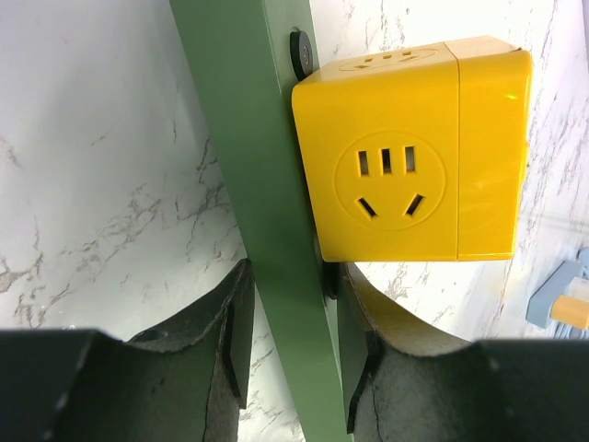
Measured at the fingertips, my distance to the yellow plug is 7.7 cm.
